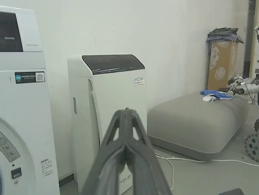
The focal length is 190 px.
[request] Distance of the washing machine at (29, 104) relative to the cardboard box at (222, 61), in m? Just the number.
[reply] 2.104
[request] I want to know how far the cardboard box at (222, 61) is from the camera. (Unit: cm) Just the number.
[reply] 208.6
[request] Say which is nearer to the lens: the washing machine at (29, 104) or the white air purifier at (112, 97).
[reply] washing machine
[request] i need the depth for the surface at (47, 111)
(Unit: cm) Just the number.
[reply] 46.3
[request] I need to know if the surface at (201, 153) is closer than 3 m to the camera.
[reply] yes
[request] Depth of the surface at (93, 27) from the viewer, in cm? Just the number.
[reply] 107.9
